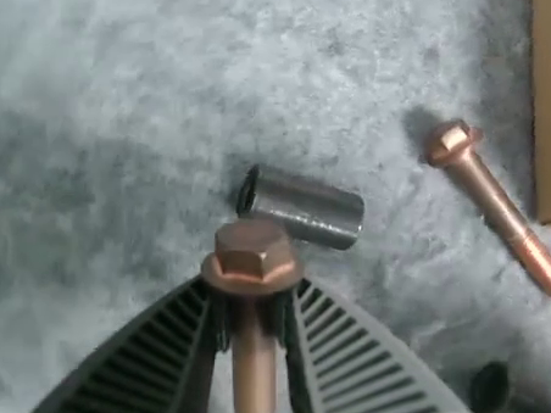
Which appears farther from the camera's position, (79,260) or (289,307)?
(79,260)

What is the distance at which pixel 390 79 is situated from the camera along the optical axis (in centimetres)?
19.7

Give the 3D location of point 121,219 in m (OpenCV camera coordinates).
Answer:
(-0.043, 0.004, 0.154)

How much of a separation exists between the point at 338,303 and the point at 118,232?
0.073 m

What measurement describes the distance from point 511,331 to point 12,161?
16.7cm

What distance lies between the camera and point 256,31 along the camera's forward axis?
18.2 cm

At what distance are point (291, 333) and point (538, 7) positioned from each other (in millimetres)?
189

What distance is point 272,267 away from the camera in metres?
0.107

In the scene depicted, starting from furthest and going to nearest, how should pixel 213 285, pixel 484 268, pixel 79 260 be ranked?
pixel 484 268 → pixel 79 260 → pixel 213 285

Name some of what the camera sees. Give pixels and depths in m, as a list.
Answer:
- dark sleeve (304, 206): 0.159 m
- copper bolt (252, 267): 0.106 m

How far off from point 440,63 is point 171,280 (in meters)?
0.129

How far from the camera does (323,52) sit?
0.189 meters

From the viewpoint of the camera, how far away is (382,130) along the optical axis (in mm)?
191

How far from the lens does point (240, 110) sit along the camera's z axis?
17.4cm

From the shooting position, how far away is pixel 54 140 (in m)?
0.152

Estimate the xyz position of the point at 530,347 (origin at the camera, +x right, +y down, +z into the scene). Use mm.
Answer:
(88, 49, 193)

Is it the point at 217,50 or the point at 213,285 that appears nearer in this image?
the point at 213,285

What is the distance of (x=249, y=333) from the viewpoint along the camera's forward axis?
112mm
